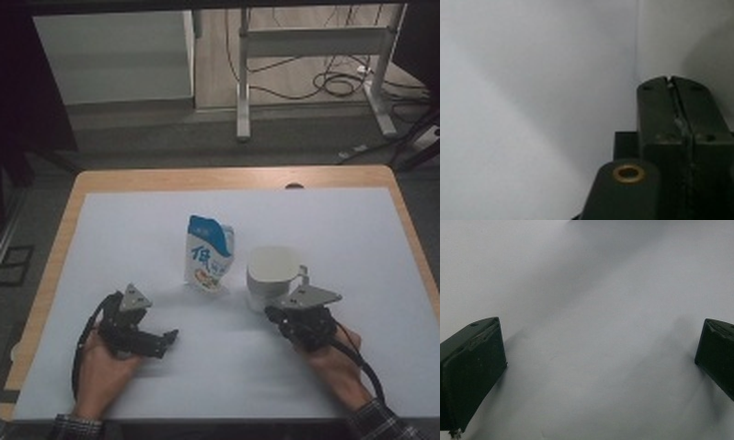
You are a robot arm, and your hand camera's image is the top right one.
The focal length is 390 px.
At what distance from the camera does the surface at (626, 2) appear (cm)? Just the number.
16.0
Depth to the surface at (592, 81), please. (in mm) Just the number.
140
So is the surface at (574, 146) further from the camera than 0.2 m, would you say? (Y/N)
N.
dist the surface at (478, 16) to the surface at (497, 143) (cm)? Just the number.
5.9
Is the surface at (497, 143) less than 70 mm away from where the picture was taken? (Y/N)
N.
